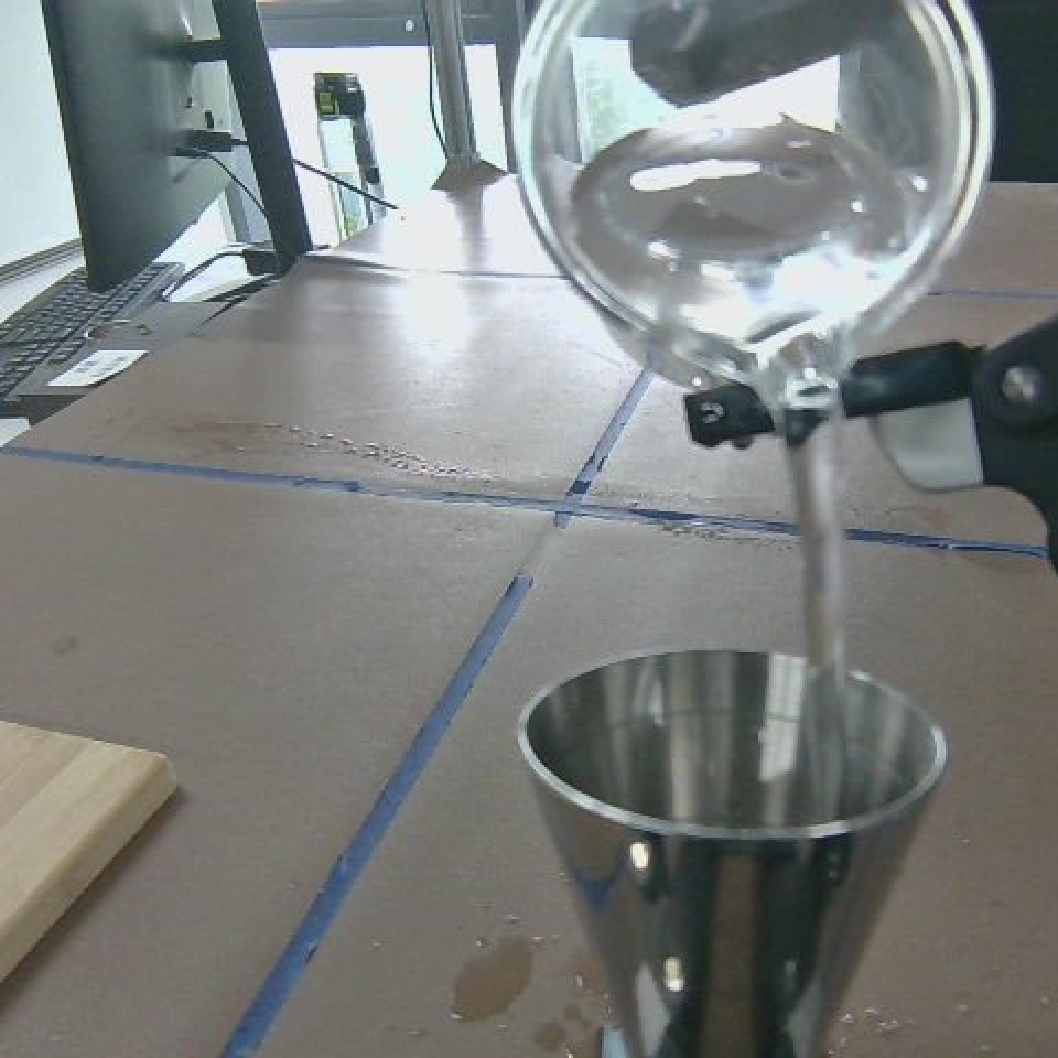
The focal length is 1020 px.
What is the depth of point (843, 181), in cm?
12.8
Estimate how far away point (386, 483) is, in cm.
62.1
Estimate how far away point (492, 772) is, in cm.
40.9
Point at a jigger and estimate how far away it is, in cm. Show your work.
Location: (730, 880)
Endpoints: (560, 854), (902, 854)
Apparent size = 902 - 560 = 342 px
Actual size ≈ 6.2 cm
Distance from the camera = focal length * actual size / apparent size = 1020 * 6.2 / 342 = 18.5 cm
